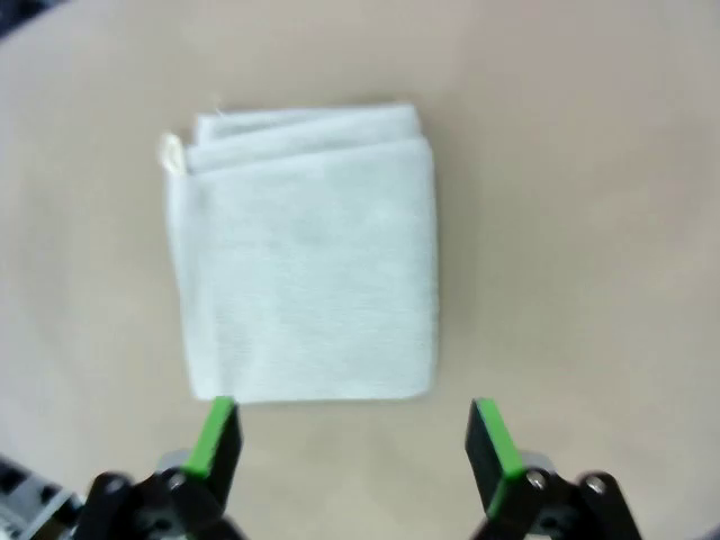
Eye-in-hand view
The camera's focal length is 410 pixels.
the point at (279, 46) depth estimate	23.6 cm.
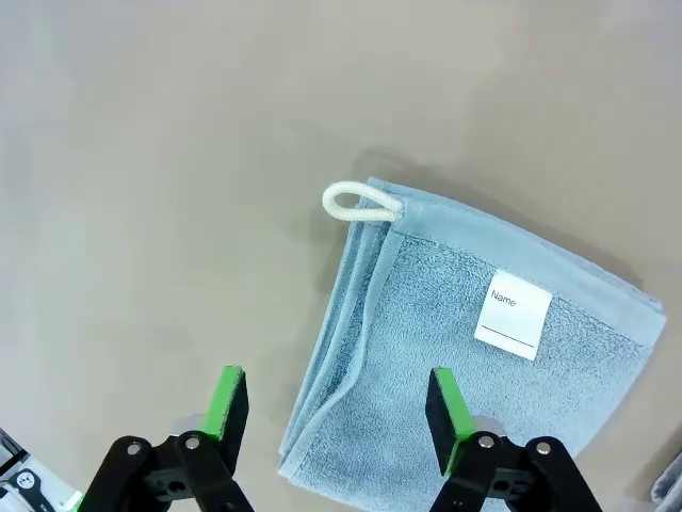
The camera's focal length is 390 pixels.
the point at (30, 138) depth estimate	21.4 cm.
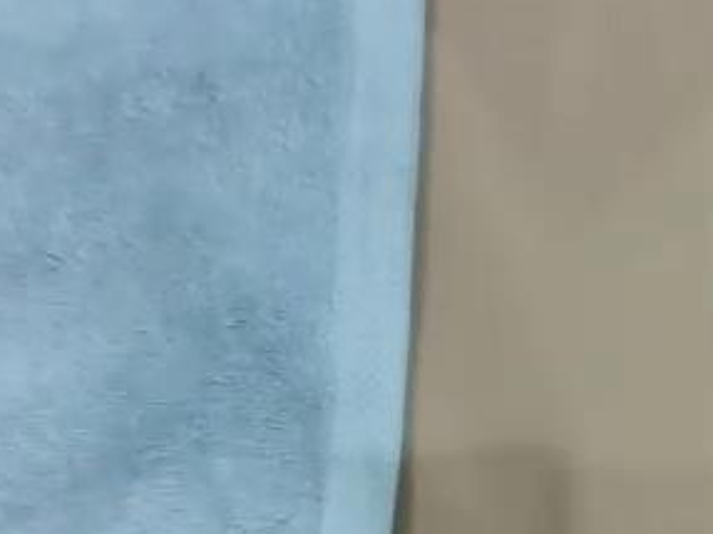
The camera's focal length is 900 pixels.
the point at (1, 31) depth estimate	22.5 cm.
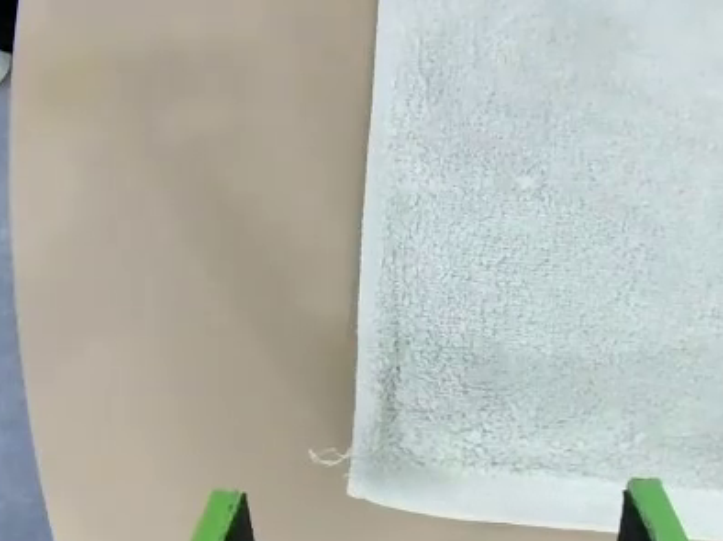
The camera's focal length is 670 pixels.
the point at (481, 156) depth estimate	21.3 cm.
